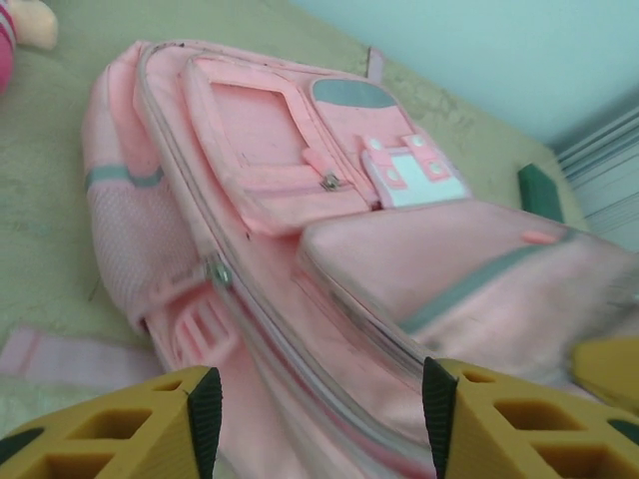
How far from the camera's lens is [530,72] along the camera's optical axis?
27.43 inches

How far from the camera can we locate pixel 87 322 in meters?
0.233

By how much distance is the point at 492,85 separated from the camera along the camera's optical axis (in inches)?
27.98

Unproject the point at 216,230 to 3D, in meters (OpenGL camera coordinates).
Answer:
(-0.052, 0.005, -0.203)

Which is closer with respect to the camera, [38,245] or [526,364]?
[526,364]

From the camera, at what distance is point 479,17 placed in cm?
60.0

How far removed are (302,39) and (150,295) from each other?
16.42 inches

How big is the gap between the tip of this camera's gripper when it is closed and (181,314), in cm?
13.5

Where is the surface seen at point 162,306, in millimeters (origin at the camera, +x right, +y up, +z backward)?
(-81, -36, -206)

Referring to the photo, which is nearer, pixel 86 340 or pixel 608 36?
pixel 86 340

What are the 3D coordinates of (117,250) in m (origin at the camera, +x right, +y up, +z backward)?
(-0.107, -0.006, -0.210)

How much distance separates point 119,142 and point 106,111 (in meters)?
0.026

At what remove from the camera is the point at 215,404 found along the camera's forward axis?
9.0 cm

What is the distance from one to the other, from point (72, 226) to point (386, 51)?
0.547 metres

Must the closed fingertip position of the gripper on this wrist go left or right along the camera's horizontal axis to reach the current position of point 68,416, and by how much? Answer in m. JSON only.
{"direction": "left", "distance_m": 0.046}

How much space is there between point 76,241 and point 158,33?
0.233 metres

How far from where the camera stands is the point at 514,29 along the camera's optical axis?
62.4 centimetres

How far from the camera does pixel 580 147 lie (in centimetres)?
83.4

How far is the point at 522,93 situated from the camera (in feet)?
2.415

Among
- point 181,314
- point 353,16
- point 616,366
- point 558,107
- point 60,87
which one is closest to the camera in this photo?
point 616,366

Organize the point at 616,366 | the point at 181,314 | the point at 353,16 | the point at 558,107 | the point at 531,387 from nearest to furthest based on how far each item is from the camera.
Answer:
the point at 531,387
the point at 616,366
the point at 181,314
the point at 353,16
the point at 558,107

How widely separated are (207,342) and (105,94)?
178 millimetres

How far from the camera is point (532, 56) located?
0.669 meters

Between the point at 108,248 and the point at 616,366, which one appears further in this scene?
the point at 108,248

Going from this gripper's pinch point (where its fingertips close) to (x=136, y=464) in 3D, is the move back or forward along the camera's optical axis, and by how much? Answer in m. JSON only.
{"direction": "back", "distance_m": 0.038}

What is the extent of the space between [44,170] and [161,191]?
9.3 cm

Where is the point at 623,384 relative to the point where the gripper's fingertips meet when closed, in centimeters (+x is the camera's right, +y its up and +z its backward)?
(10.6, -1.6, -4.2)
